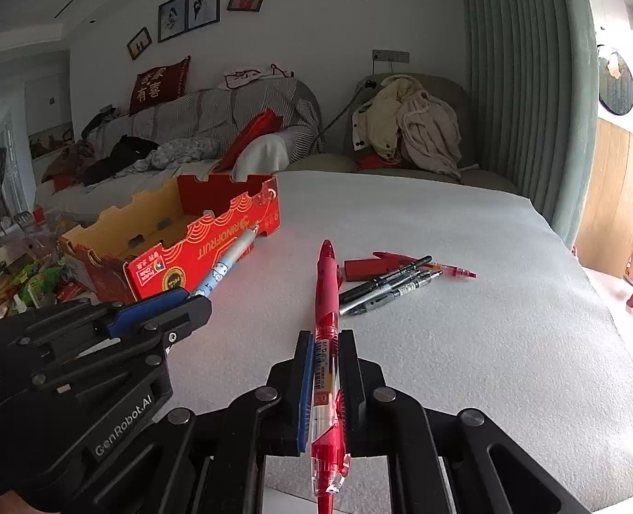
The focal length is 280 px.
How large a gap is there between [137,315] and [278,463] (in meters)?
0.130

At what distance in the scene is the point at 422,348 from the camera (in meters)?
0.238

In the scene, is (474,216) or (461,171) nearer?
(474,216)

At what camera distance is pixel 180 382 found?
211 millimetres

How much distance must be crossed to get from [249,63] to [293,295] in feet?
6.911

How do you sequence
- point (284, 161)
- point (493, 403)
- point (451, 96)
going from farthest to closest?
point (451, 96) → point (284, 161) → point (493, 403)

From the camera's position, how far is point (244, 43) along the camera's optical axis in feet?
5.424

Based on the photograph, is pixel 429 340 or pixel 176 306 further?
pixel 429 340

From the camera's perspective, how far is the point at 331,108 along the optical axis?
5.857ft

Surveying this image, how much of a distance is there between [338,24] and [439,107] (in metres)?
1.065

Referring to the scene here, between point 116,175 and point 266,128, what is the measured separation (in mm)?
1262

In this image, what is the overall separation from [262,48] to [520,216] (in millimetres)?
2039

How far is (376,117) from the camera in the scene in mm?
1296

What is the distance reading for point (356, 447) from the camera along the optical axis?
0.199 ft

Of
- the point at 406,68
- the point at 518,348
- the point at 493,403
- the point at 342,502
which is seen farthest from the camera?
the point at 406,68

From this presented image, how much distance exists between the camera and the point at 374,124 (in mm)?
1293

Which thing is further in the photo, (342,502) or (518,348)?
(518,348)

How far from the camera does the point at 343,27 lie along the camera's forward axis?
1.503 meters

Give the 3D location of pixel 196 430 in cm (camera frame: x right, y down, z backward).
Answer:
(-3.3, 4.7, -6.2)

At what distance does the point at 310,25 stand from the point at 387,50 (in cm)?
57.4

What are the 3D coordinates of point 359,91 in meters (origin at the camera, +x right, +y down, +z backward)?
(0.236, -0.943, -1.409)

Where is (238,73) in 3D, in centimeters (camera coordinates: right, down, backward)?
(-56.6, -132.3, -168.0)

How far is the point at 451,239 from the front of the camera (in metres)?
0.419
